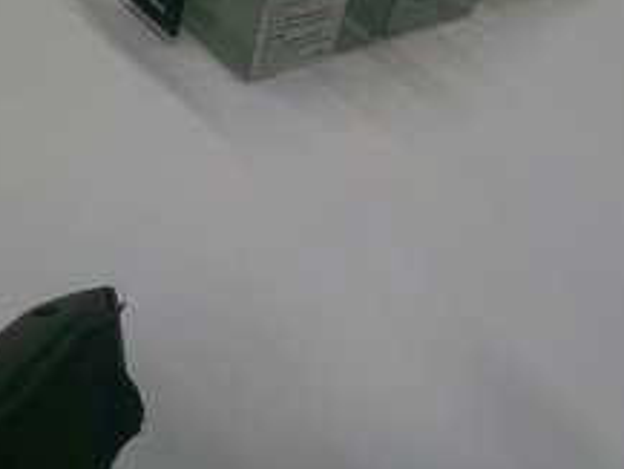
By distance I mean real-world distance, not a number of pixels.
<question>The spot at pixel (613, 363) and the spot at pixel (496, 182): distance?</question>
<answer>6.6 centimeters.</answer>
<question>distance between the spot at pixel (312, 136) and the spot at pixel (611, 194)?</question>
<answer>10.5 centimeters.</answer>
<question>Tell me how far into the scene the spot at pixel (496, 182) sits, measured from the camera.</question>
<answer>19.4 centimeters.</answer>
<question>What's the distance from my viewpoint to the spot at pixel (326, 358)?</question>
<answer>13.6 centimeters.</answer>
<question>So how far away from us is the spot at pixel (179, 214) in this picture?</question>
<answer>15.3 centimeters.</answer>
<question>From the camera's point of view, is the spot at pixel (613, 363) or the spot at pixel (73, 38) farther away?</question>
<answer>The spot at pixel (73, 38).</answer>
